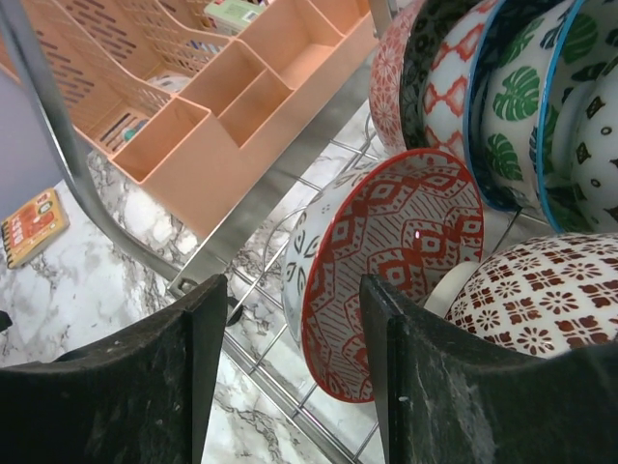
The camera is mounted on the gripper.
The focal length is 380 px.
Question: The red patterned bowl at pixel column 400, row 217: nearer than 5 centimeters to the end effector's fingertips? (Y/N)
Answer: N

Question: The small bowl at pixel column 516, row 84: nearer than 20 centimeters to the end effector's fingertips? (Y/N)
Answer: Y

